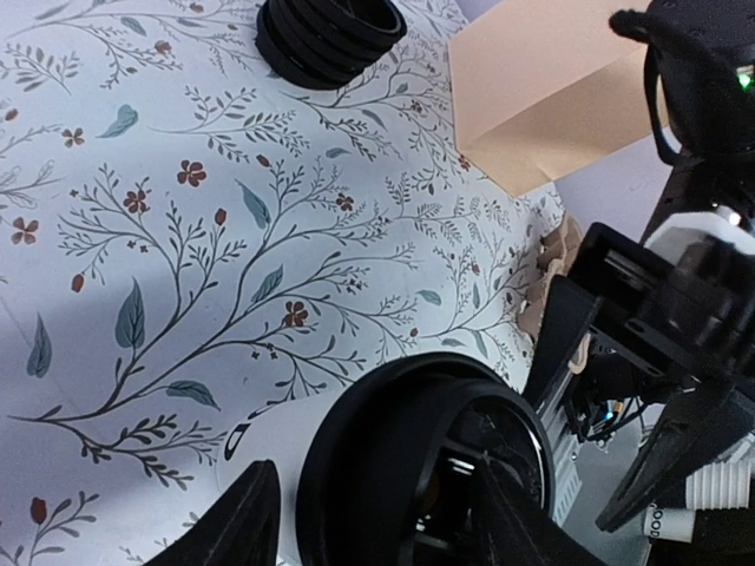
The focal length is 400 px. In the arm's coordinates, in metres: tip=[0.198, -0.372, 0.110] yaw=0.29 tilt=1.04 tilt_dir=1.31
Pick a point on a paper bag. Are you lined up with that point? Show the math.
Paper bag: at (549, 93)
Spot straight below the gripper: (225, 451)
Error right in the picture: about 0.197 m
Error up in the picture: about 0.278 m
Picture right, in the arm's axes = (cos(yaw), sin(yaw)) = (cos(0.29), sin(0.29)) = (0.958, 0.286)
Picture up, in the arm's axes = (-sin(yaw), cos(yaw)) = (-0.286, 0.958)
Move = error right * picture right + error up * picture up = 0.197 * (0.958, 0.286) + 0.278 * (-0.286, 0.958) = (0.109, 0.323) m
Goal = tip + move = (0.198, -0.372) + (0.109, 0.323) = (0.307, -0.049) m
Length of the move = sqrt(0.109^2 + 0.323^2) = 0.341 m
Lined up (within 0.02 m)? 0.341 >= 0.02, so no
